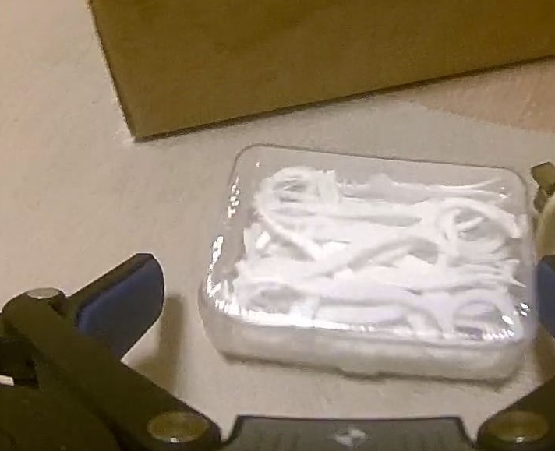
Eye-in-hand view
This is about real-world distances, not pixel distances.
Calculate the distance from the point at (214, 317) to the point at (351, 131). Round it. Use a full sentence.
Going straight from the point at (214, 317) to the point at (351, 131) covers 4 in.
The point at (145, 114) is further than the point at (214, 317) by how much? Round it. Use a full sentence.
Depth-wise, the point at (145, 114) exceeds the point at (214, 317) by 2 in.
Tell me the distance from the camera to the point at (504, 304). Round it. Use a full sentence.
The z-distance from the camera to the point at (504, 304) is 6 in.
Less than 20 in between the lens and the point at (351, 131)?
Yep.
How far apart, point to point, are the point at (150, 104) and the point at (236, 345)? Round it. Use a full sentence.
The Euclidean distance from the point at (150, 104) to the point at (236, 345) measures 4 in.
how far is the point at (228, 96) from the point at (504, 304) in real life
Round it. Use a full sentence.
In the real scene, the point at (504, 304) and the point at (228, 96) are separated by 5 in, point to point.
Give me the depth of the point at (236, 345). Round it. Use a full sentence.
From the viewpoint of this photo, the point at (236, 345) is 6 in away.
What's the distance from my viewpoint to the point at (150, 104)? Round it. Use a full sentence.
The distance between the camera and the point at (150, 104) comes out to 8 in.
